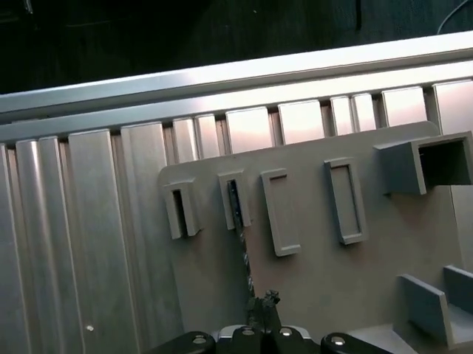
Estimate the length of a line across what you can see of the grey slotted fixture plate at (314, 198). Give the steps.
Actual size ≈ 20.8 cm
Edges: (173, 263), (454, 215)
Size in the image = sqrt((454 - 173)^2 + (263 - 215)^2) = 285 px
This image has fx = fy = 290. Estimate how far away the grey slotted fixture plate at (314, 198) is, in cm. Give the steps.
Distance = focal length * actual size / size in the image = 290 * 20.8 / 285 = 21.2 cm
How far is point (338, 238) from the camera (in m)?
0.209
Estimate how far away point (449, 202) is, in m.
0.213
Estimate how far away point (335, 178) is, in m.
0.202
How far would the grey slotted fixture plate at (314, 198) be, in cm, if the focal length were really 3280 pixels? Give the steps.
Distance = focal length * actual size / size in the image = 3280 * 20.8 / 285 = 239.4 cm
